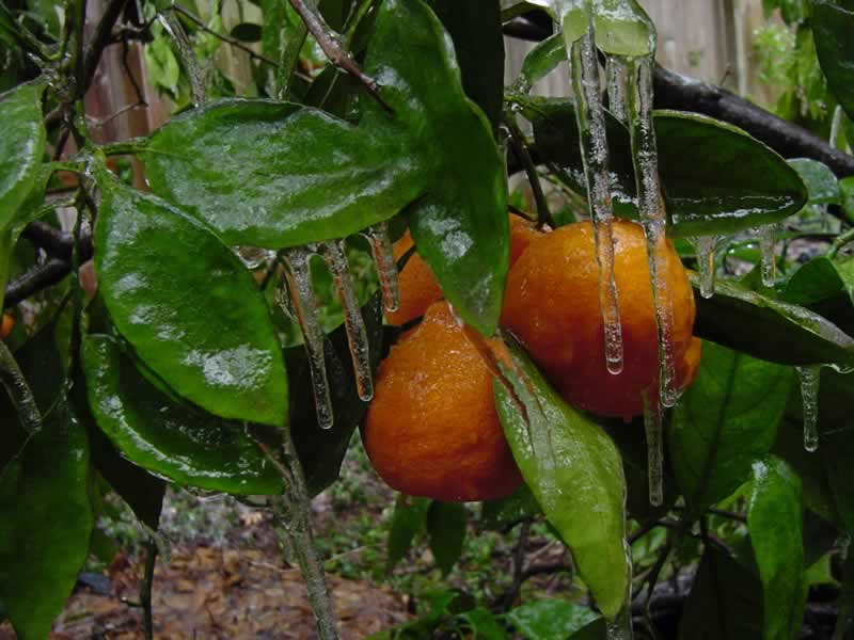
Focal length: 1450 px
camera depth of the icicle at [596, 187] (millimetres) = 431
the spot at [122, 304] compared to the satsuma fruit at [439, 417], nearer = spot at [122, 304]
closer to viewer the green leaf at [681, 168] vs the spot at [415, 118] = spot at [415, 118]
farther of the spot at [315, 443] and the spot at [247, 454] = spot at [315, 443]
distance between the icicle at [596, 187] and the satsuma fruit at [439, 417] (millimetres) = 96
